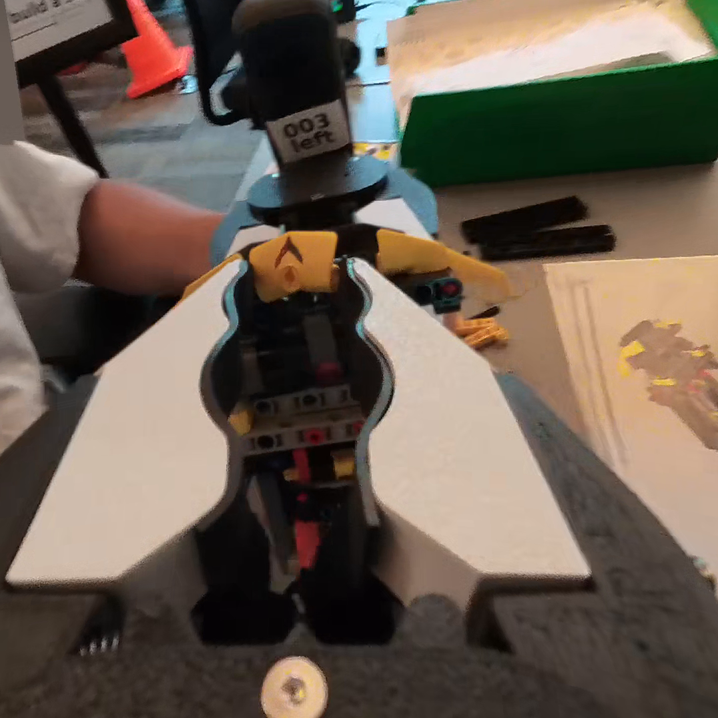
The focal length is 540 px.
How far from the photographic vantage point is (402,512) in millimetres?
73

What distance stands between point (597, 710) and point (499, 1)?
671 mm

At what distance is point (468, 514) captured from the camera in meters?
0.074

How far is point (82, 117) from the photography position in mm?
2299

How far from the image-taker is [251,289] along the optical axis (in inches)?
5.03

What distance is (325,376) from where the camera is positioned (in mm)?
171

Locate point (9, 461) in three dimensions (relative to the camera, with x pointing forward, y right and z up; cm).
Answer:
(7.4, -5.1, -1.4)

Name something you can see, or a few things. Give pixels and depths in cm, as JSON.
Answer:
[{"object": "green box", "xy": [586, 105], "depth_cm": 45.7}, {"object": "model", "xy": [305, 417], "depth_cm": 17.3}]

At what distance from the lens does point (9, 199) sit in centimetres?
37.8

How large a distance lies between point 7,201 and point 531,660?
454 millimetres

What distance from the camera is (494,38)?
578 millimetres

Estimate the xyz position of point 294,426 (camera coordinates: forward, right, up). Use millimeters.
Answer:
(169, -21, -20)

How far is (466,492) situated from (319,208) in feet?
0.656

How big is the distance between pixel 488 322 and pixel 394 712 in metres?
0.378

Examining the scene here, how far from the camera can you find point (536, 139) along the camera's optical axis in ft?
1.590
